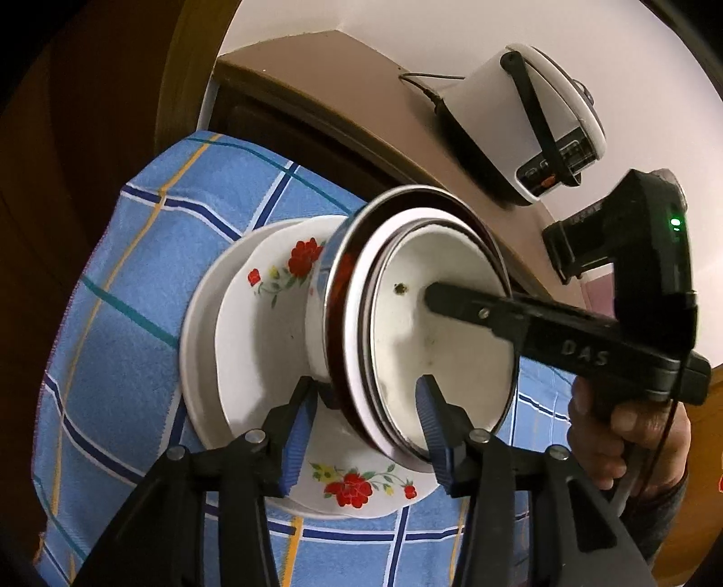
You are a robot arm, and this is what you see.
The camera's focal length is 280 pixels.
### What's the depth of the floral plate at pixel (267, 316) in this frame?
a. 0.074 metres
b. 0.130 metres
c. 0.227 metres
d. 0.042 metres
b

### What's the depth to point (327, 84)?
a. 0.055 metres
b. 0.086 metres
c. 0.210 metres
d. 0.135 metres
c

### Please tell me the depth of point (329, 450) as seen from the camera.
a. 0.124 metres
b. 0.489 metres
c. 0.246 metres
d. 0.973 metres
a

### Quick one: depth of point (130, 247)?
a. 0.251 metres
b. 0.122 metres
c. 0.516 metres
b

### Please tell me the depth of point (233, 126) as seen from the camera.
a. 0.305 metres
b. 0.428 metres
c. 0.155 metres
d. 0.217 metres
d

### Say the depth of point (338, 288).
a. 0.180 metres
b. 0.368 metres
c. 0.753 metres
d. 0.088 metres
d

### Determine whether point (335, 270) is located at a distance greater than 0.07 metres from the camera.
a. Yes
b. No
a

### How far does the camera sit from point (170, 432)?
a. 0.023 metres
b. 0.048 metres
c. 0.102 metres
c

